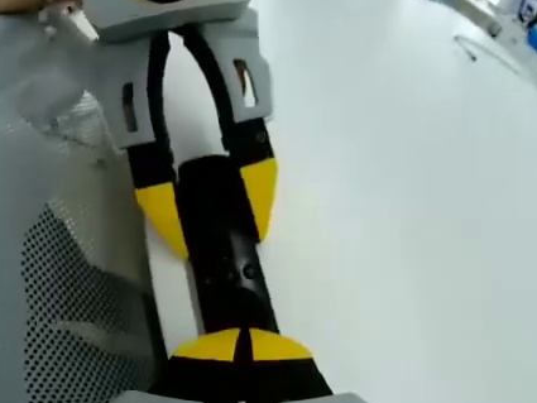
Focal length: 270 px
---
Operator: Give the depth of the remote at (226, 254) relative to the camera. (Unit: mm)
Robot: 138 mm.
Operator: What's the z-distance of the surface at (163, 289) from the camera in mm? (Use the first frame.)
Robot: I'd estimate 142 mm.
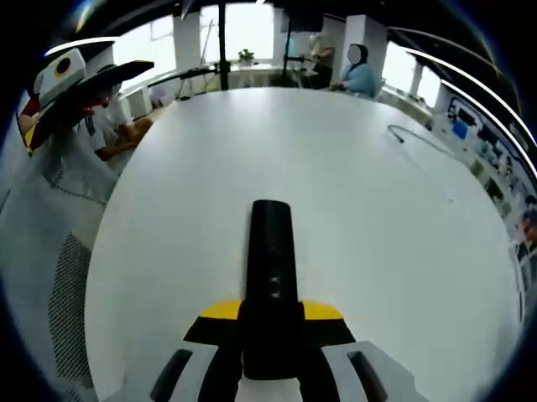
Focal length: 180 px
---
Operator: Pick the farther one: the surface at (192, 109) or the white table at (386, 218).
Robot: The surface at (192, 109) is more distant.
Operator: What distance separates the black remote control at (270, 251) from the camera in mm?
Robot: 129 mm from the camera.
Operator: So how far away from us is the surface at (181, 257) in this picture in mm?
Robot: The camera is 145 mm from the surface at (181, 257).
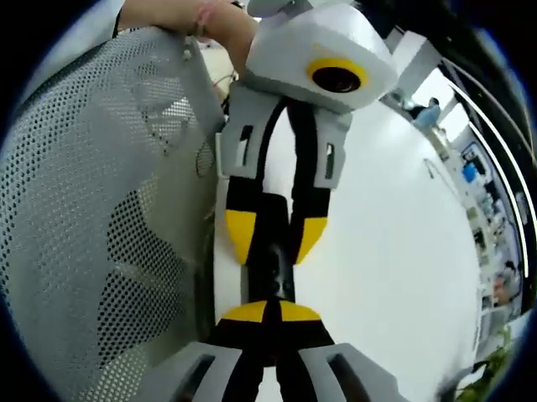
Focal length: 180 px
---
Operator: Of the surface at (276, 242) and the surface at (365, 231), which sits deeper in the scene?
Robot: the surface at (365, 231)
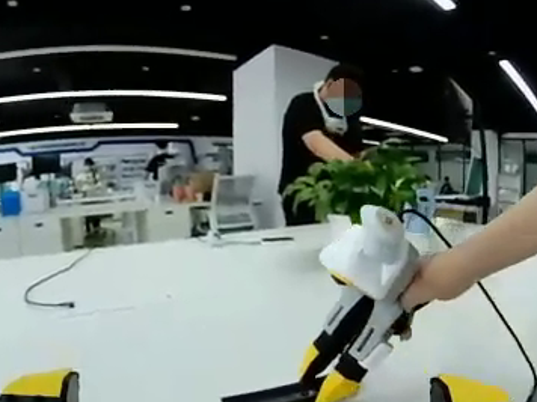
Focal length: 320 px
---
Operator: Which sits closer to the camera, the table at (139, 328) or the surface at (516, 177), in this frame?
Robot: It looks like the table at (139, 328) is nearer.
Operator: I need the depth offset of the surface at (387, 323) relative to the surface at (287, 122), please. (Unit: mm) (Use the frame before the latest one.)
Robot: Depth difference is -96 mm.
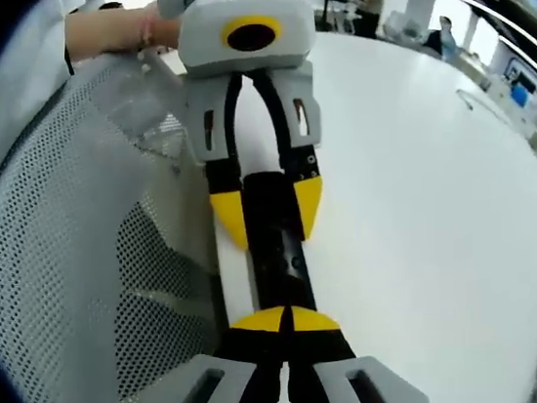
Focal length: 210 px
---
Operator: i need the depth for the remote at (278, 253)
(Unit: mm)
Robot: 135 mm, roughly.
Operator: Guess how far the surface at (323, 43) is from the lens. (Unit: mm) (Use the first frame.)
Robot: Approximately 305 mm.
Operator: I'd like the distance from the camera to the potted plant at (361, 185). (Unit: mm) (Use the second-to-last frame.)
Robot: Its depth is about 775 mm.
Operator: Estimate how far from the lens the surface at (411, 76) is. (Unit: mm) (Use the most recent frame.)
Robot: Somewhere near 354 mm.
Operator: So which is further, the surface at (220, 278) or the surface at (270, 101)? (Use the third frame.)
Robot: Looks like the surface at (220, 278).
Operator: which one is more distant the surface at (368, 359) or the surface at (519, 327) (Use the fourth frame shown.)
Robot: My answer is the surface at (519, 327).
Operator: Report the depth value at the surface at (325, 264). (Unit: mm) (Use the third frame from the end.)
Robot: That's 167 mm.
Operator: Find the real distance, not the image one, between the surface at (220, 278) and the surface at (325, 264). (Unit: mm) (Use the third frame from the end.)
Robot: My estimate is 101 mm.
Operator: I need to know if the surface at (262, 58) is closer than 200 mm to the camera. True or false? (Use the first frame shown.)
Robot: true
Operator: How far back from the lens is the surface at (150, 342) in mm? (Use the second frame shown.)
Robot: The surface at (150, 342) sits about 93 mm away.
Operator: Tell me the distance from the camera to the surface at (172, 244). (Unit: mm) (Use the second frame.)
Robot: Roughly 153 mm from the viewpoint.
